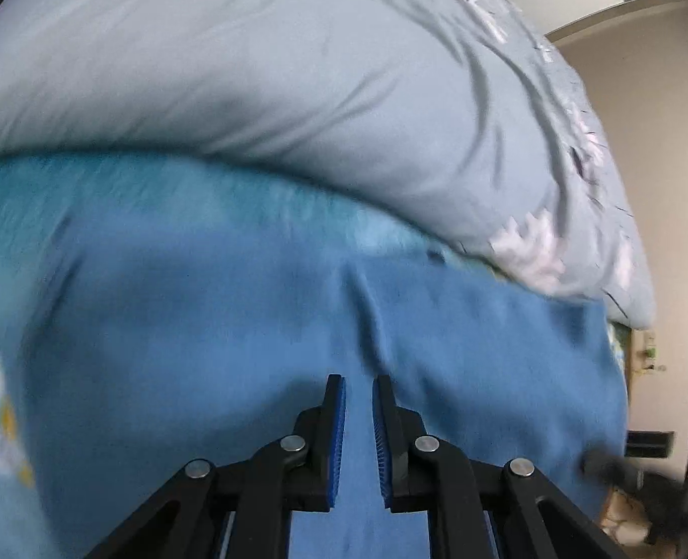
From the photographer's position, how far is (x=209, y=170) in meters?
0.128

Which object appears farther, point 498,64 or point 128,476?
point 498,64

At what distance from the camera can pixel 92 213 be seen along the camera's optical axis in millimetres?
100

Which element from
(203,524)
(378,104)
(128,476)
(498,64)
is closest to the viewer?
(203,524)

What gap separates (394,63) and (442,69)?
0.141 feet

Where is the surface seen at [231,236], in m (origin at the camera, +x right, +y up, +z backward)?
(-0.047, 0.018, -0.123)

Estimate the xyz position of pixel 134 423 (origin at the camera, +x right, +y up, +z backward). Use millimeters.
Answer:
(-83, -55, -91)

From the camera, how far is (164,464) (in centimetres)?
9.1

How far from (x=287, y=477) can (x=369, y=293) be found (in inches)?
3.64

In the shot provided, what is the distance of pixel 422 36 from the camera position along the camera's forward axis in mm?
150

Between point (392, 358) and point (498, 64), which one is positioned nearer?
point (392, 358)

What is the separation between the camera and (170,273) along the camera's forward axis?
0.110 meters

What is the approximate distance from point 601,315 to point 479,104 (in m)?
0.184

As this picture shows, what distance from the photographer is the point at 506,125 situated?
0.184 m

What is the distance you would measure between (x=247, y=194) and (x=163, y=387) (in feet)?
0.289

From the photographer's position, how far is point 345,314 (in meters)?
0.137

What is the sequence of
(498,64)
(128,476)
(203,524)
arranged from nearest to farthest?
(203,524)
(128,476)
(498,64)

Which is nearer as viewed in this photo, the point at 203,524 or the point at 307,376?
the point at 203,524

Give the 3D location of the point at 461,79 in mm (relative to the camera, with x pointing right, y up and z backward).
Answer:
(77, 135, -166)

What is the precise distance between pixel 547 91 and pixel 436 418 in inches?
13.61

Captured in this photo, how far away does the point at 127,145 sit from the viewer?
0.365ft

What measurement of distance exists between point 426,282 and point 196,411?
0.413 feet

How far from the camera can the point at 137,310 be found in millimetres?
101
